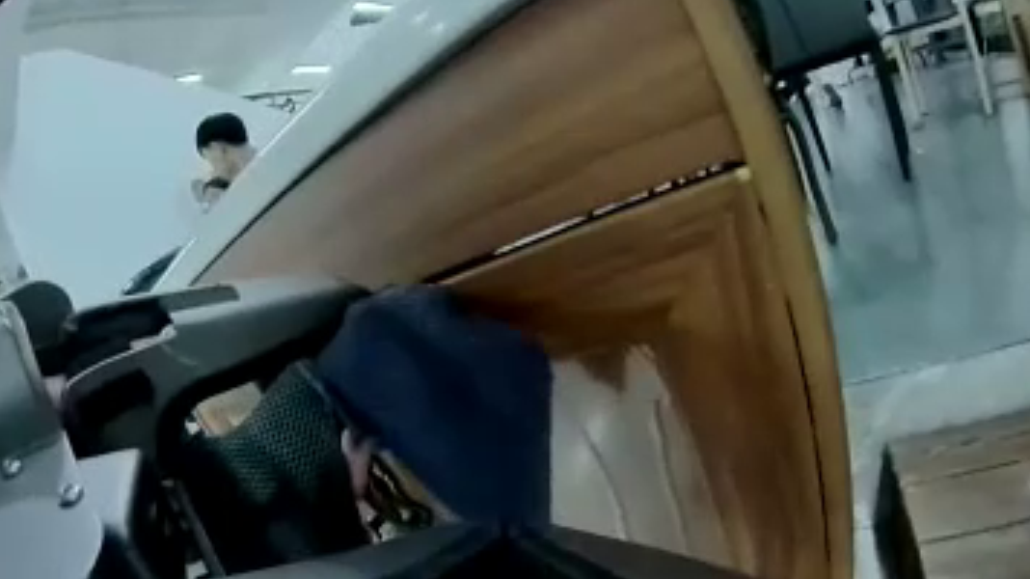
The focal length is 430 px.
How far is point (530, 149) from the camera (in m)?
0.143
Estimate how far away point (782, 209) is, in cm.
11.7
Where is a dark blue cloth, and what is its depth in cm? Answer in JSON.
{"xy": [452, 389], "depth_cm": 13.3}
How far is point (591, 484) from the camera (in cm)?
21.3
